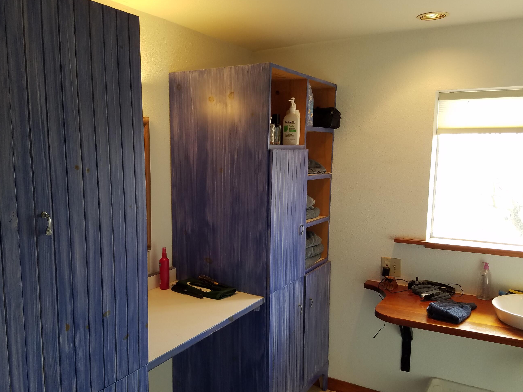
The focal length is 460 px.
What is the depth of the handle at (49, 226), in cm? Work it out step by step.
Edge pixels: (43, 211), (50, 235)
Physical size ≈ 6.4 cm
Size in the image = √((50 − 43)² + (235 − 211)²) = 25 px
Depth = focal length × physical size / size in the image = 460 × 6.4 / 25 = 117.8 cm
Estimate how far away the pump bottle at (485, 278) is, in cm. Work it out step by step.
Edge pixels: (486, 262), (483, 299)
Physical size ≈ 21.1 cm
Size in the image = √((486 − 483)² + (299 − 262)²) = 37 px
Depth = focal length × physical size / size in the image = 460 × 21.1 / 37 = 262.3 cm
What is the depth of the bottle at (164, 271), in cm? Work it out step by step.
Edge pixels: (164, 247), (164, 289)
Physical size ≈ 22.5 cm
Size in the image = 289 − 247 = 42 px
Depth = focal length × physical size / size in the image = 460 × 22.5 / 42 = 246.4 cm
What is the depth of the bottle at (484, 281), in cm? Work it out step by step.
Edge pixels: (487, 262), (483, 299)
Physical size ≈ 21.0 cm
Size in the image = √((487 − 483)² + (299 − 262)²) = 37 px
Depth = focal length × physical size / size in the image = 460 × 21.0 / 37 = 261.1 cm
